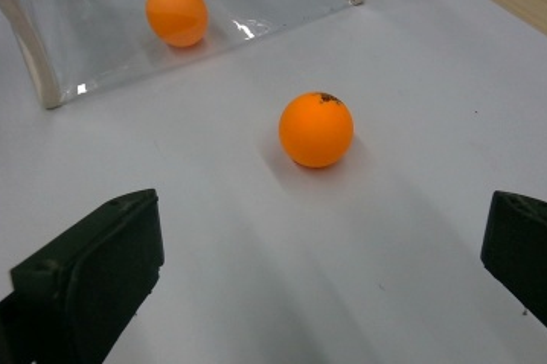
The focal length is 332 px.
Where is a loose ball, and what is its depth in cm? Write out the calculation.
Position in the image: (316, 130)
Edge pixels: (316, 91), (316, 168)
Size in the image = 168 - 91 = 77 px
Actual size ≈ 3.9 cm
Distance = focal length * actual size / size in the image = 332 * 3.9 / 77 = 16.8 cm
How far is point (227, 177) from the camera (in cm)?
18.3
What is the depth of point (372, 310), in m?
0.15
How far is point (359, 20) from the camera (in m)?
0.26
